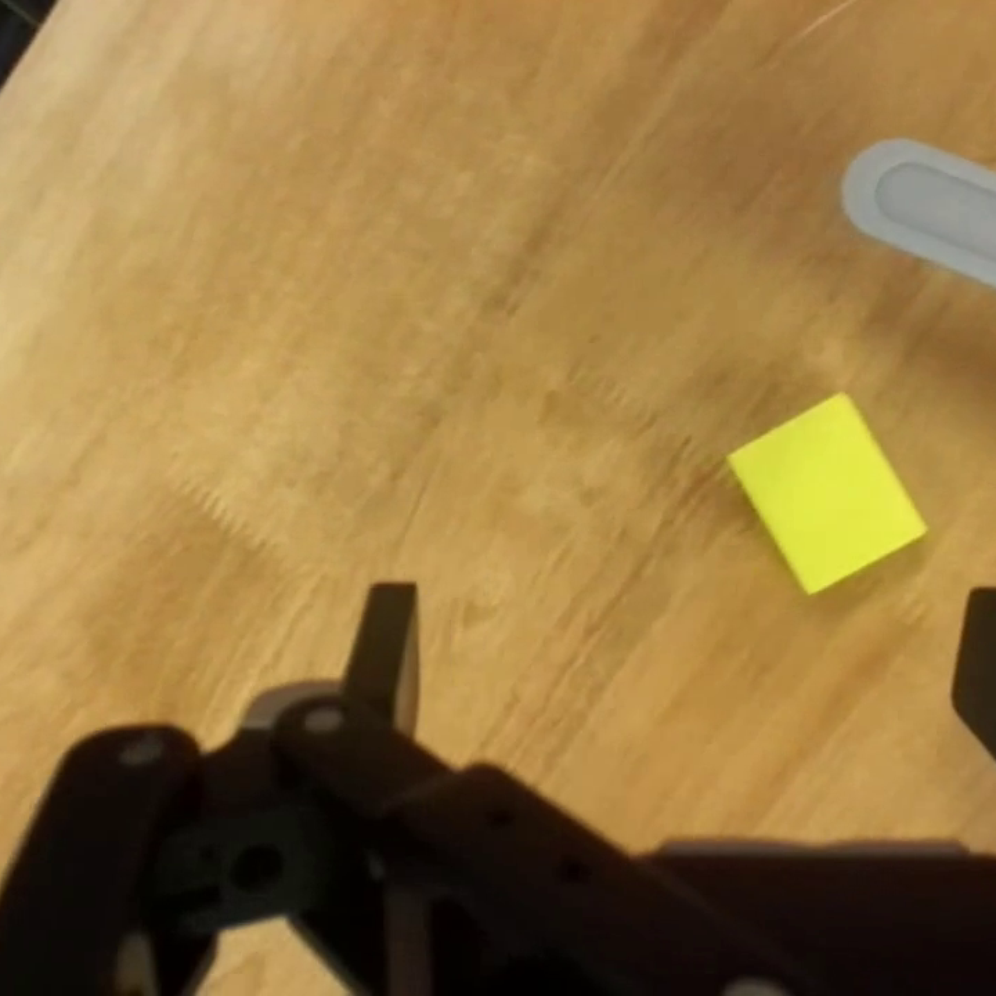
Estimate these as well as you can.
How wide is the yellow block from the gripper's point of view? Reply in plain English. 0.028 m or so.
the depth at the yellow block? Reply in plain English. Close to 0.212 m.
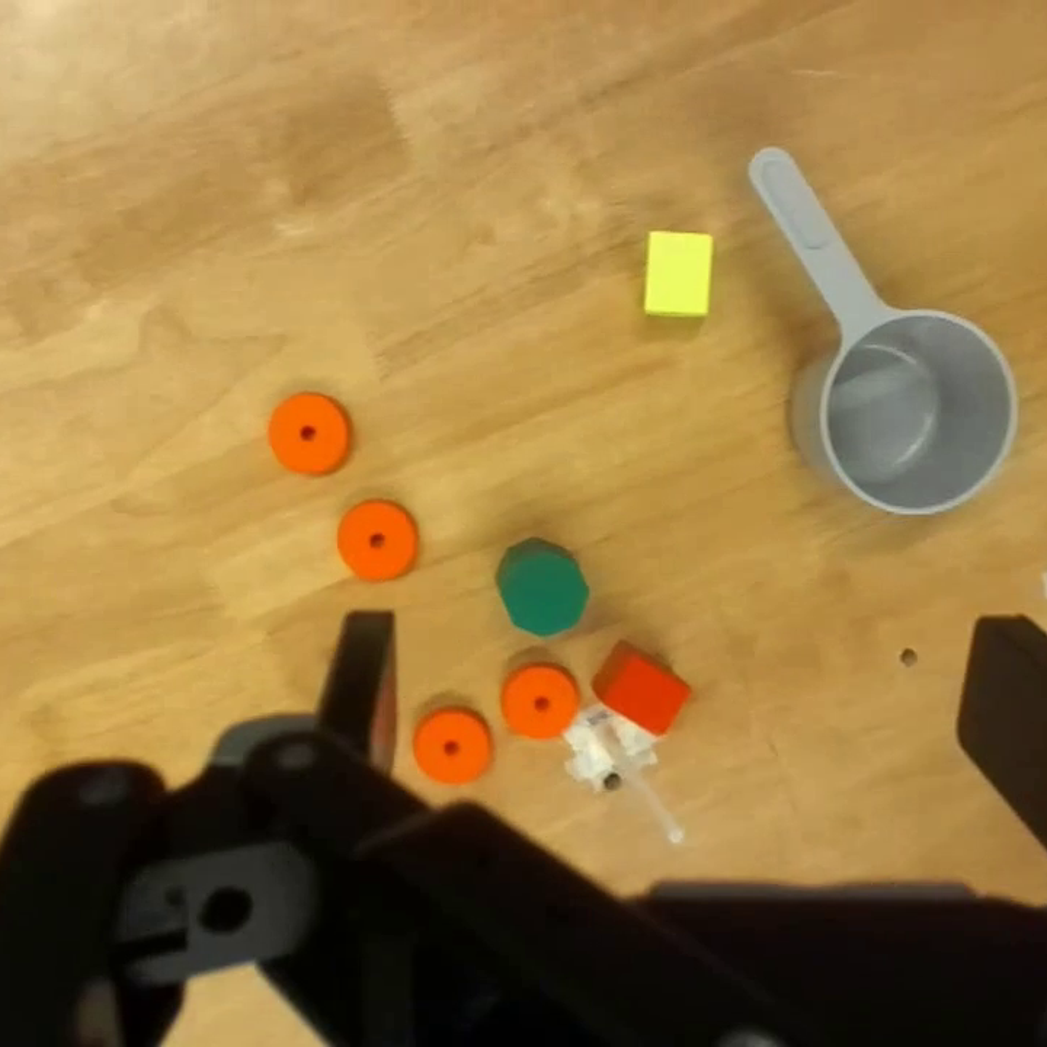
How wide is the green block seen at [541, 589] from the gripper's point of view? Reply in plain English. 0.038 m or so.
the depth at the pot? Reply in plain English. Close to 0.490 m.
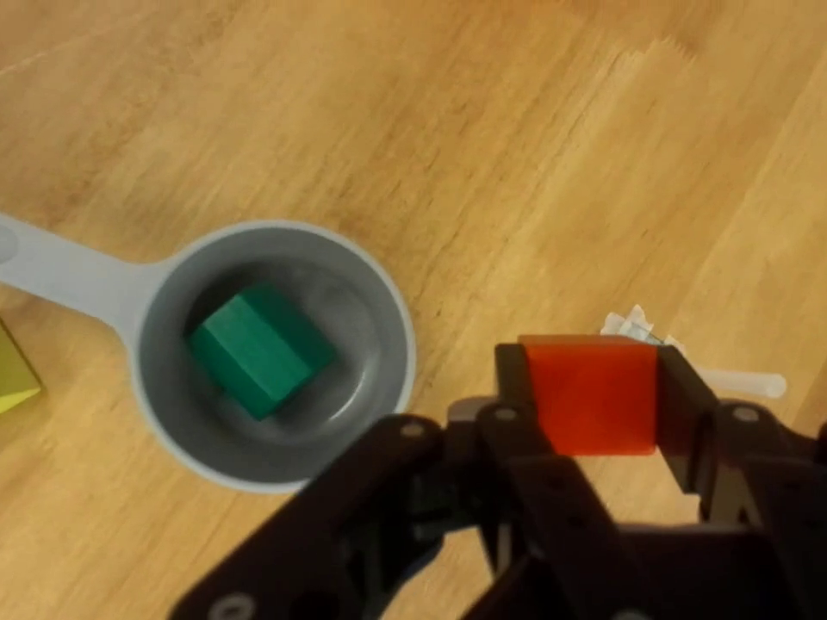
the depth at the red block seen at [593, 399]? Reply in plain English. Close to 0.161 m.
